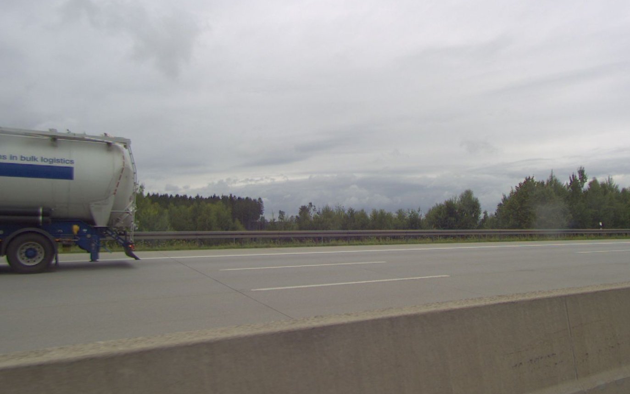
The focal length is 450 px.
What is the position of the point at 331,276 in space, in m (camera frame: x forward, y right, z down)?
(11.76, 0.43, 1.99)

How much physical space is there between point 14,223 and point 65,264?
1.70 meters

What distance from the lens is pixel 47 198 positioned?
12.5m

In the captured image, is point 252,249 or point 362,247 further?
point 362,247

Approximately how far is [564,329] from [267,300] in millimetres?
6159

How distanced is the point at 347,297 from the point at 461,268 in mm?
6132

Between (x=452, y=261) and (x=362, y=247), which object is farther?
(x=362, y=247)

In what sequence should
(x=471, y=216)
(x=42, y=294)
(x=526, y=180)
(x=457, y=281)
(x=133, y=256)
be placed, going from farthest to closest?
(x=471, y=216) > (x=526, y=180) > (x=133, y=256) > (x=457, y=281) > (x=42, y=294)

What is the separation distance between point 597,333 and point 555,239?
27.5 m

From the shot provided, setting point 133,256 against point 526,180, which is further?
point 526,180

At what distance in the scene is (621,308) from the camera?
3704 mm

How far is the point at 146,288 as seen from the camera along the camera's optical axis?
9.74m

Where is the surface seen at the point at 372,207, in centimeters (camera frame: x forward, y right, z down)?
(7889, 1020, 179)

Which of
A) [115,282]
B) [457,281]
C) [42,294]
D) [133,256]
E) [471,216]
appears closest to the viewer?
[42,294]

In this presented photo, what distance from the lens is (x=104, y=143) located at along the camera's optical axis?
13286 millimetres

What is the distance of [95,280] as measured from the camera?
10567mm

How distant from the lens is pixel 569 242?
25727 mm

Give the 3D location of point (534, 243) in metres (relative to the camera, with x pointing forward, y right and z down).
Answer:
(24.50, 12.12, 2.45)

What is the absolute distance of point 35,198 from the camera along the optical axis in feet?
40.4

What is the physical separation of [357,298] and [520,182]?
131ft

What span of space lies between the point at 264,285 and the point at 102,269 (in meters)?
4.98

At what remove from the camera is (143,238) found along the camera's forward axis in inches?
546

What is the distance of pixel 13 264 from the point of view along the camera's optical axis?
12864 mm
